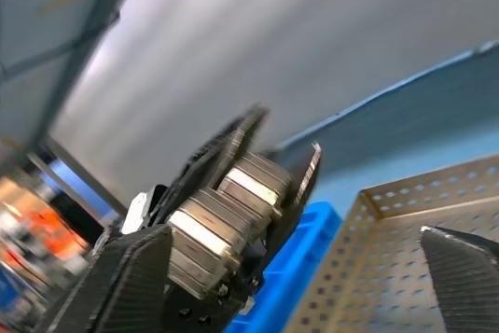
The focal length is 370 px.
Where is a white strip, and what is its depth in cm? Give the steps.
Pixel: (236, 175)
Edges: (229, 170), (276, 201)
Size in pixels = √((276 − 229)² + (201 − 170)²) = 56 px
Real size ≈ 2.1 cm
Distance from the camera = focal length × real size / size in pixels = 370 × 2.1 / 56 = 13.9 cm
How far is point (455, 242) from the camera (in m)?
0.087
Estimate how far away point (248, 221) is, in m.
0.131
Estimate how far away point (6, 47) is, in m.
0.475
